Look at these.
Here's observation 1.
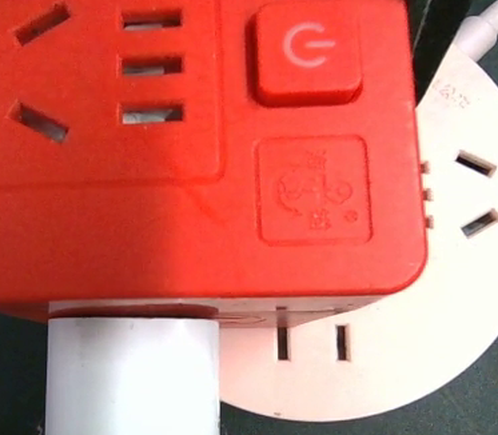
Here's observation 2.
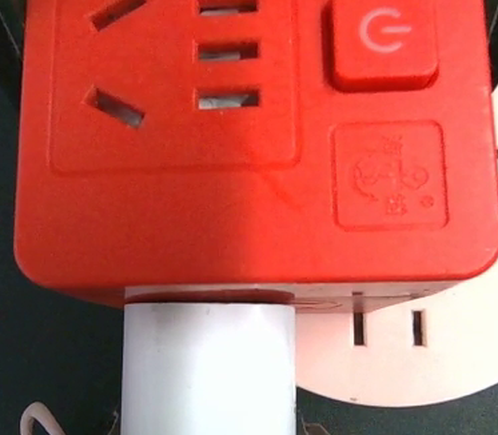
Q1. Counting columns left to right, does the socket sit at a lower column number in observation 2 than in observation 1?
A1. no

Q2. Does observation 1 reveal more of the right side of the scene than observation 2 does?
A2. yes

